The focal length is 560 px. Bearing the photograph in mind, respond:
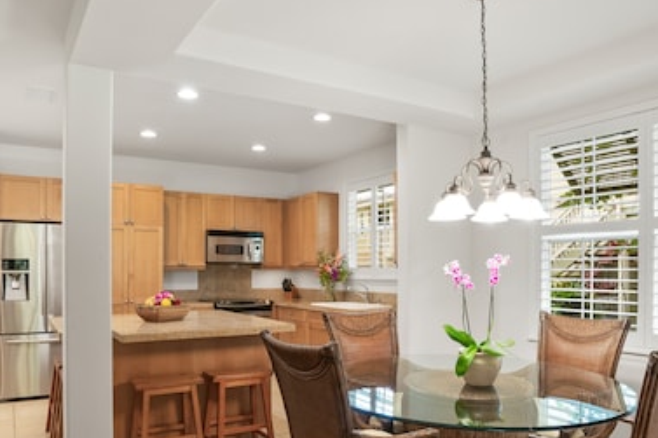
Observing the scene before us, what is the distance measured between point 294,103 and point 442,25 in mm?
1182

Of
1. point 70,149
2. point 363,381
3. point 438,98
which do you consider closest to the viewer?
point 363,381

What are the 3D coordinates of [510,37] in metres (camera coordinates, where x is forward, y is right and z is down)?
(3.35, 1.05, -1.04)

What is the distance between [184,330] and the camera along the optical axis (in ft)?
11.1

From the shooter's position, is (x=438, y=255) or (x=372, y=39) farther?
(x=438, y=255)

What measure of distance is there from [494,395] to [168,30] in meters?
2.28

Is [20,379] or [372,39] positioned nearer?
[372,39]

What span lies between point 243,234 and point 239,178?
813 millimetres

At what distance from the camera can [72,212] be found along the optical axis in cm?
312

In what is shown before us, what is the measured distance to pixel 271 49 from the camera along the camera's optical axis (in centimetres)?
344

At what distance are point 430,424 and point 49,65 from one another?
3.24 metres

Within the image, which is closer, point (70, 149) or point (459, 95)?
point (70, 149)

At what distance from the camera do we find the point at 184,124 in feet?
17.0

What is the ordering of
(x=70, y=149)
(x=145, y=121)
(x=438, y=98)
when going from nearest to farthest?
1. (x=70, y=149)
2. (x=438, y=98)
3. (x=145, y=121)

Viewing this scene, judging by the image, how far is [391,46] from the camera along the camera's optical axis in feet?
11.4

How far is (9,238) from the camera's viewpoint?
533 centimetres

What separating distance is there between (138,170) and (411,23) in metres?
4.35

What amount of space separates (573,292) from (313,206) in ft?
10.8

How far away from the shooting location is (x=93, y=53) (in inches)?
120

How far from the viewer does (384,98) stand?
12.8ft

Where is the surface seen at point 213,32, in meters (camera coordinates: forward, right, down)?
(3.26, -0.65, -1.04)

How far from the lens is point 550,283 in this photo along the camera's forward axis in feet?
13.5

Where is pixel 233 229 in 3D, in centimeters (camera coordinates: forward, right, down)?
(679, -116, 14)
